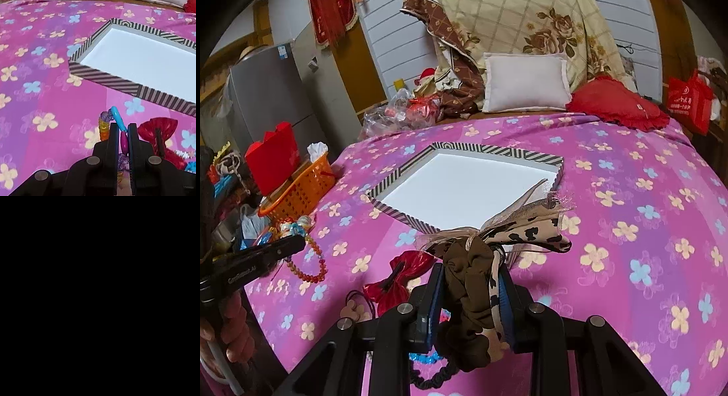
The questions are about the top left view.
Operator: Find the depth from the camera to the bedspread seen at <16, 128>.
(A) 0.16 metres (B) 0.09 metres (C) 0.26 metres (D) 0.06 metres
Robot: C
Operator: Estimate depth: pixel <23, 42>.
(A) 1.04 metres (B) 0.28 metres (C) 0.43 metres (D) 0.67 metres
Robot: C
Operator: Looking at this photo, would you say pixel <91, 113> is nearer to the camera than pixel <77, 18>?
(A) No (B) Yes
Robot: B
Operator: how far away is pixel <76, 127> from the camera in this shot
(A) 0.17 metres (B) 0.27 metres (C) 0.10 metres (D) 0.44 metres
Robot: B
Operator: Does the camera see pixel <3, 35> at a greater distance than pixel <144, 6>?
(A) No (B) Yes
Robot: A
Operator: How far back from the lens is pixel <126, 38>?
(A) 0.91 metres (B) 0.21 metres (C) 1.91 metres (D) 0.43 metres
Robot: D
